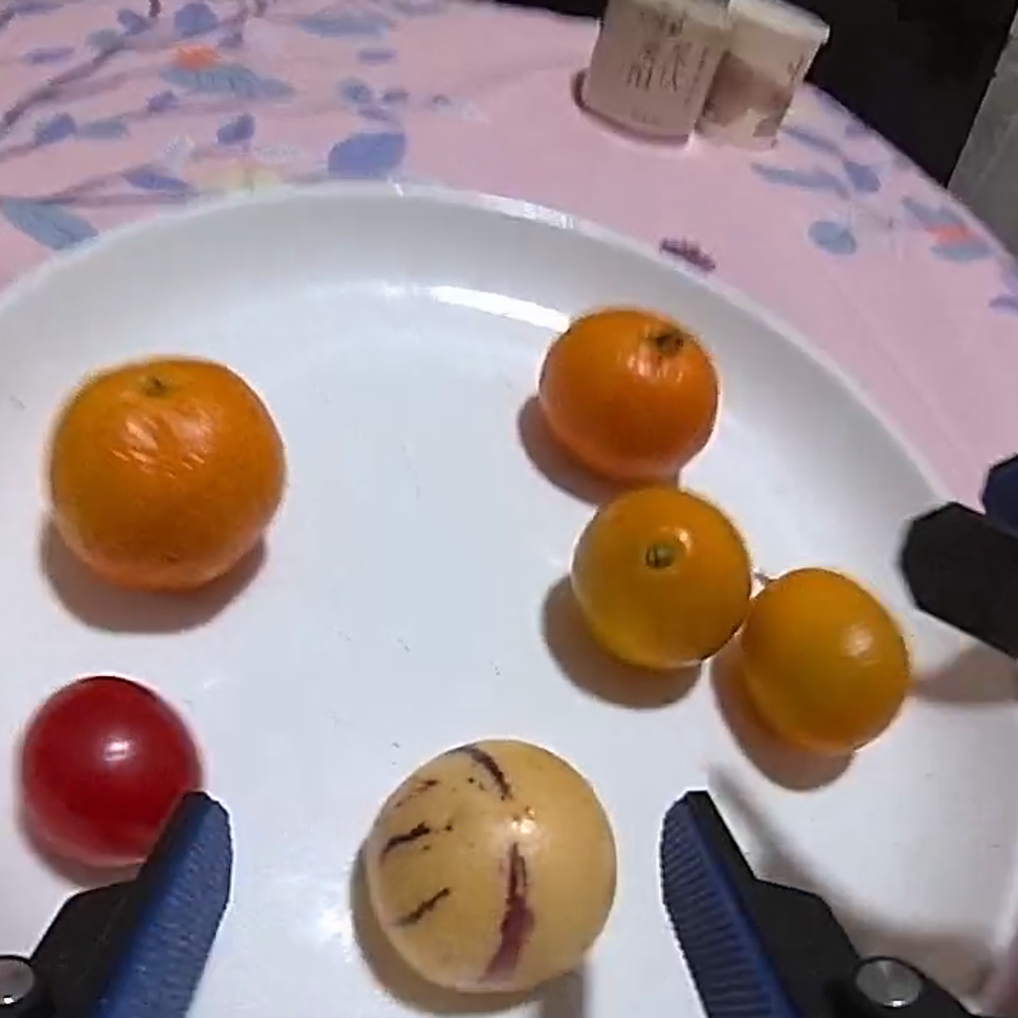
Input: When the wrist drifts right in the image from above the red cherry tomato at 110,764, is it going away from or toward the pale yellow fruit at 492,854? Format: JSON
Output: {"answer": "toward"}
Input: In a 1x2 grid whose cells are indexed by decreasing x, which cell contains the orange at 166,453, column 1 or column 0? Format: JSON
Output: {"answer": "column 1"}
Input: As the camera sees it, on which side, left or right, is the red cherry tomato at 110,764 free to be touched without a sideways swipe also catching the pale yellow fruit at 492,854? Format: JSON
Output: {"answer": "left"}
